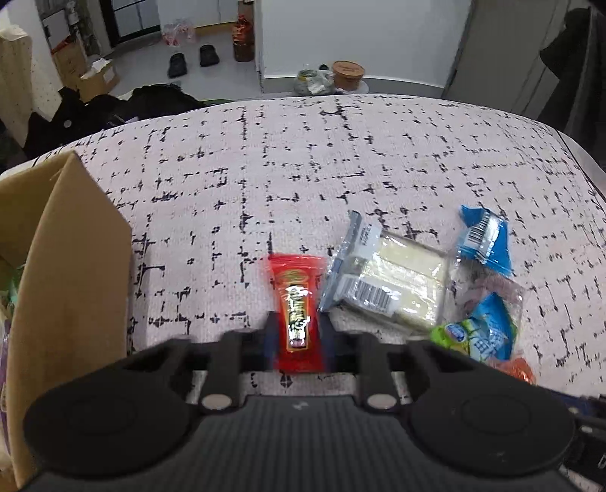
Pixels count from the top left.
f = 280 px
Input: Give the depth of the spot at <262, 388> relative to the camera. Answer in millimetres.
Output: approx. 143 mm
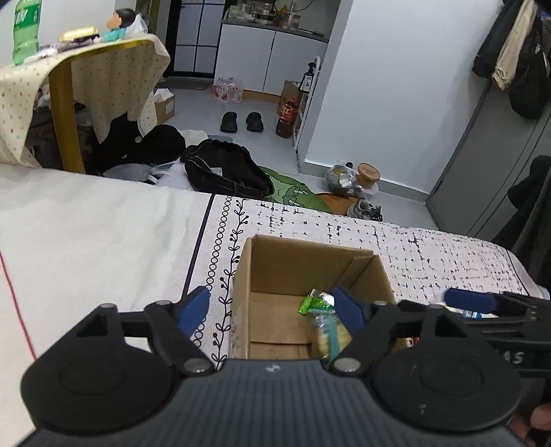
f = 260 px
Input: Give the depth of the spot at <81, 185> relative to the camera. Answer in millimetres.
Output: approx. 395 mm
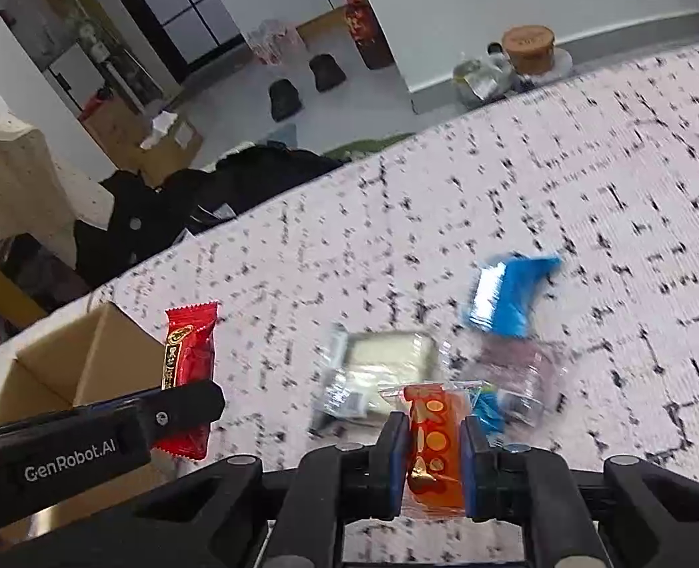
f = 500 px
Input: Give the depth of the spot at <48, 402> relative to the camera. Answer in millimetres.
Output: approx. 401 mm
